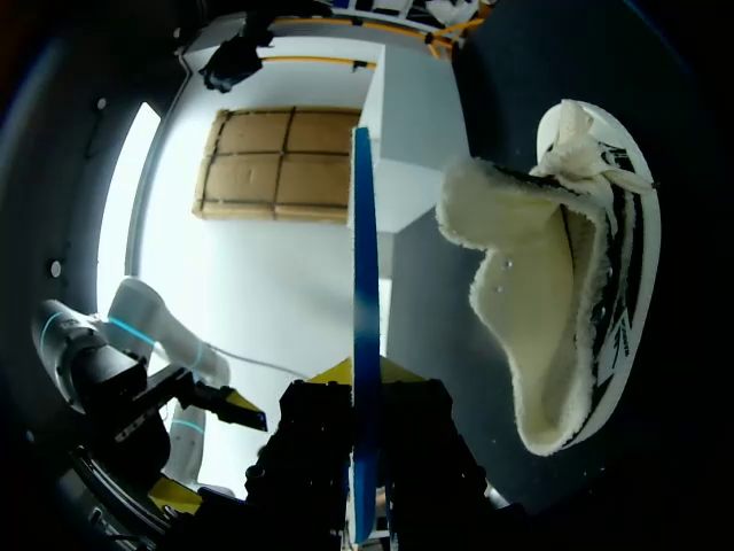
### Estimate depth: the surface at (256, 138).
~1296 mm

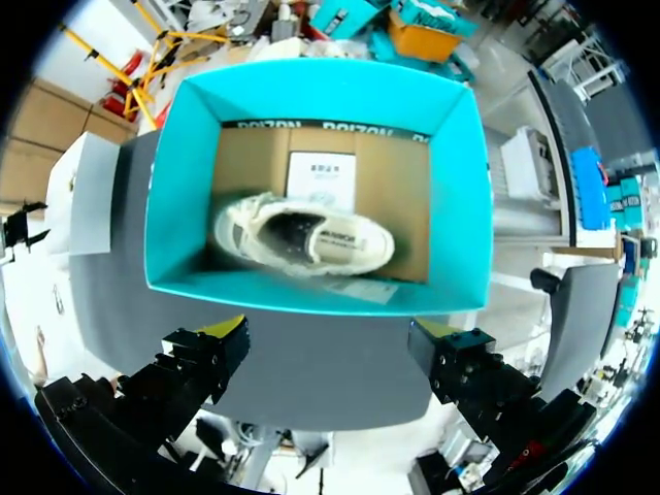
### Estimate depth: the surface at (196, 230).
~302 mm

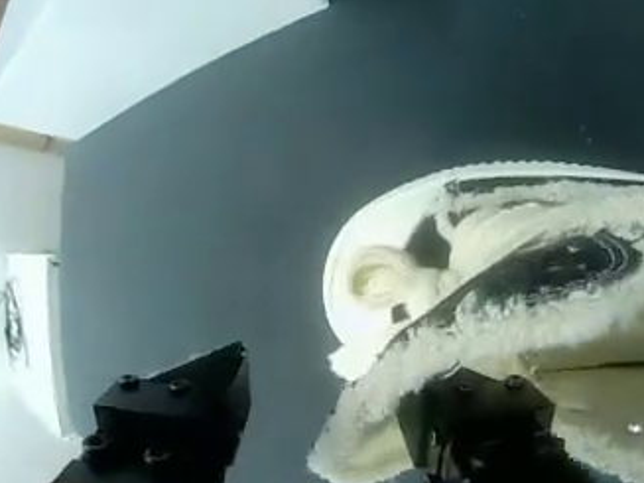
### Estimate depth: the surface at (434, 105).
~208 mm

